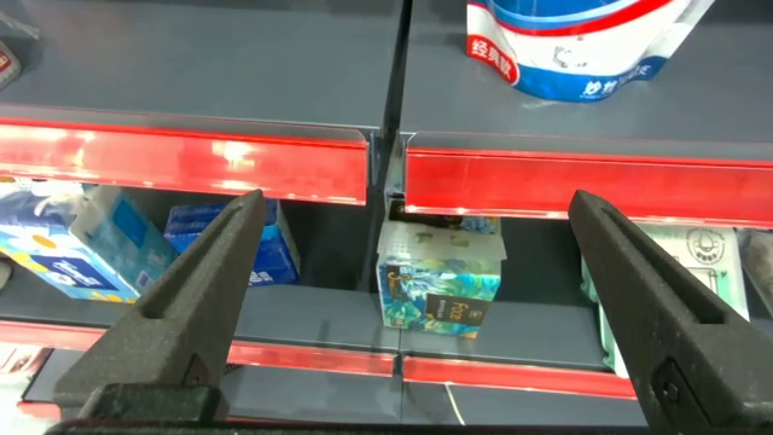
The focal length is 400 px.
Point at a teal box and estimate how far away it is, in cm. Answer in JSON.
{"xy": [441, 251], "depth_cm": 40.8}
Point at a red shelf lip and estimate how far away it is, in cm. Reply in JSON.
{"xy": [428, 370], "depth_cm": 55.9}
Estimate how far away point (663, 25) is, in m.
0.21
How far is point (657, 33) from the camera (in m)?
0.21
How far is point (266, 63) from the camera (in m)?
0.27
